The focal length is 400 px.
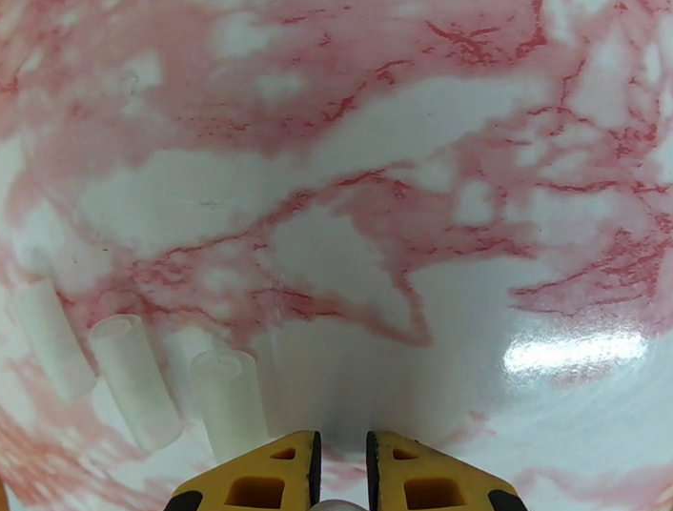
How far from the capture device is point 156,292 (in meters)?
0.089

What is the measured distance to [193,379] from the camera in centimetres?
9.4

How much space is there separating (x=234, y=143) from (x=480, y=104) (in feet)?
0.152

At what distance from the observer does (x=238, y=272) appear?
0.083 metres

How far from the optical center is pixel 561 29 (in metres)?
0.056

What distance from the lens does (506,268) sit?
2.88 inches

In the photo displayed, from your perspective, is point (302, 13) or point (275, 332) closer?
point (302, 13)

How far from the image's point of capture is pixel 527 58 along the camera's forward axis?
0.059 metres

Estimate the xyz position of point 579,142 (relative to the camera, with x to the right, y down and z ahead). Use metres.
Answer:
(0.045, -0.021, 0.063)

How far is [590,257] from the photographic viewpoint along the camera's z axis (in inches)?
2.73

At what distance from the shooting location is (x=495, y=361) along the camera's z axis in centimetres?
8.0

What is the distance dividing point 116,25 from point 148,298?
0.066 metres

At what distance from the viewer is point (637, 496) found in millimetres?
90

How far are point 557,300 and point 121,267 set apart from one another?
0.099m

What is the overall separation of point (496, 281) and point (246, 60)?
6.4 centimetres

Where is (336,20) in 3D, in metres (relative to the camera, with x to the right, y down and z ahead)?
(0.000, -0.042, 0.063)

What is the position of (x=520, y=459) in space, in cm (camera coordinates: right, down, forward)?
(4.9, 5.5, 8.9)

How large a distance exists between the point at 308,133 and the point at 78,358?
3.79 inches

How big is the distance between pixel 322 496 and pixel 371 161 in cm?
9.5

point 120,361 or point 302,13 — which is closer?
point 302,13

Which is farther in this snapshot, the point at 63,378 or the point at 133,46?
the point at 63,378
